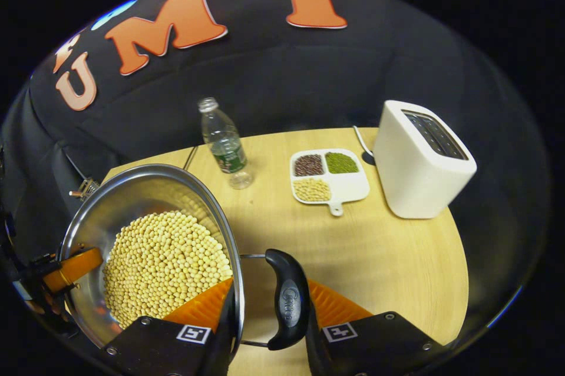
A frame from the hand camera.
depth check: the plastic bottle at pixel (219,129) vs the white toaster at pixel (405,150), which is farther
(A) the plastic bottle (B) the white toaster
A

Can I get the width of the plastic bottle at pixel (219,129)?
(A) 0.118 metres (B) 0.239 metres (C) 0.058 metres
C

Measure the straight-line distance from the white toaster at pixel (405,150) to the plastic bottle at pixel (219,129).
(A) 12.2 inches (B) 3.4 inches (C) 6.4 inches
A

